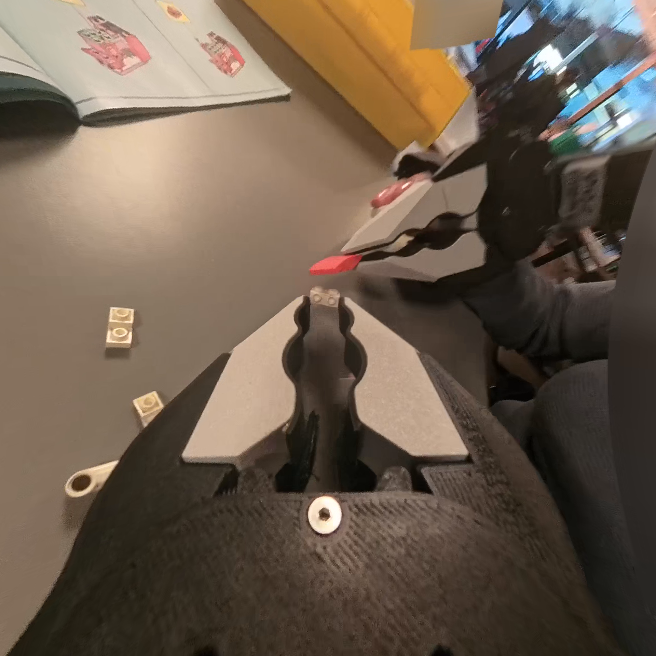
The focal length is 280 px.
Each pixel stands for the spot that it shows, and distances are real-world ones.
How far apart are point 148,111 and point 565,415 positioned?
39.7 cm

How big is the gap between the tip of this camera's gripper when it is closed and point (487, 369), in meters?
0.51

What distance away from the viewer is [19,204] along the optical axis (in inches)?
4.33

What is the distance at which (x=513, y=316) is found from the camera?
329 mm

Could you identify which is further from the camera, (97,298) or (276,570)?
(97,298)

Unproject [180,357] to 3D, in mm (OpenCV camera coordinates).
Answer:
(-67, 13, 124)

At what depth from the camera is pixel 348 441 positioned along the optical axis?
16.1cm

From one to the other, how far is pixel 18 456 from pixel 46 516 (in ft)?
0.07

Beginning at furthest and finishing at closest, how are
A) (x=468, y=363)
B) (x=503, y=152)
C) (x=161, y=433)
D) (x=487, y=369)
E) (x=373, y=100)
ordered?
(x=487, y=369) > (x=373, y=100) > (x=468, y=363) > (x=503, y=152) > (x=161, y=433)

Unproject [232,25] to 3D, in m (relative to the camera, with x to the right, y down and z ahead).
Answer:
(-0.087, -0.274, 0.250)

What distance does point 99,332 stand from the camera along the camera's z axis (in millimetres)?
110

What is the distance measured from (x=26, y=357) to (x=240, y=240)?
0.11 m

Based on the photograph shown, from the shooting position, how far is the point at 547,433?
26.2 cm

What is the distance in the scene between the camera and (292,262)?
7.43 inches

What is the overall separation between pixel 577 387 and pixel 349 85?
16.08 inches

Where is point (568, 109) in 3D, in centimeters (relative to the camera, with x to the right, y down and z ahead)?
(370.9, -337.7, 424.7)

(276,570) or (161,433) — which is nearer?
(276,570)

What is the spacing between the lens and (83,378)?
10.2cm

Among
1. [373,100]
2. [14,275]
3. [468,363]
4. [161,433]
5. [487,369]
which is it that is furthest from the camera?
[487,369]

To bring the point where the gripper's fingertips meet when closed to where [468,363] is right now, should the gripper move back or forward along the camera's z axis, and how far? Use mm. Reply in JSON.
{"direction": "forward", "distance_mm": 135}

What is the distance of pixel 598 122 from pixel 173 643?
6569 millimetres

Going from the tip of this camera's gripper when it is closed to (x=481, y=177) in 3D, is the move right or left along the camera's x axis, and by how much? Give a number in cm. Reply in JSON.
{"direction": "right", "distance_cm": 9.4}

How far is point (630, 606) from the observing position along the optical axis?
17.1cm

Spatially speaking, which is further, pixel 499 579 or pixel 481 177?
pixel 481 177

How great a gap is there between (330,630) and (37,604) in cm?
9.8

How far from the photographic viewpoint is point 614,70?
159.41 inches

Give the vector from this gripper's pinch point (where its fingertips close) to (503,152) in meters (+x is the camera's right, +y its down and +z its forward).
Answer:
(0.108, -0.093, 0.017)
